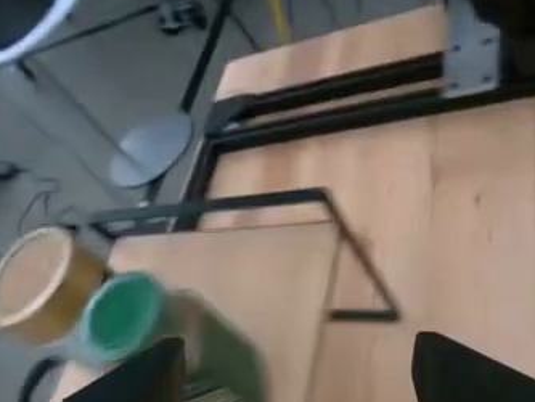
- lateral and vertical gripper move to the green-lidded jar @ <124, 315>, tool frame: 69 mm left; 41 mm down
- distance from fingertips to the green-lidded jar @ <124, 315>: 134 mm
